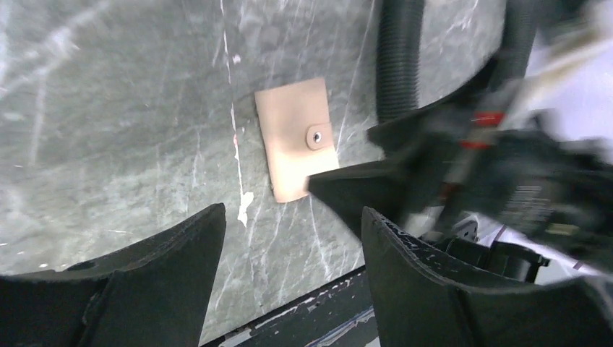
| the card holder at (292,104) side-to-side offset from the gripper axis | 0.3 inches to the left |
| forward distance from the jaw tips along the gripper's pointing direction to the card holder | 5.6 inches |
